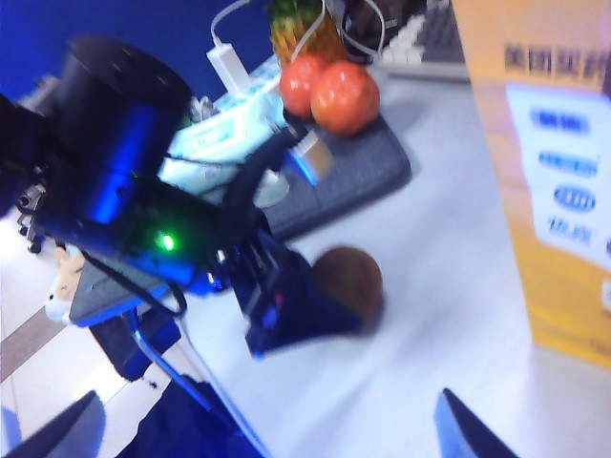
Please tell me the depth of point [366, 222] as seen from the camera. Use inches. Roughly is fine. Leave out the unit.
17
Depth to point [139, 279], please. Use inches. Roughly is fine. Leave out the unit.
19
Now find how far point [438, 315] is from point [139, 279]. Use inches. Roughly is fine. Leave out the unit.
13
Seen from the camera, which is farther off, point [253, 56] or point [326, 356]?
point [253, 56]
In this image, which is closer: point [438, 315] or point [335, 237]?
point [438, 315]
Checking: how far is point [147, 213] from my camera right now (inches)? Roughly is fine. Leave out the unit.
10
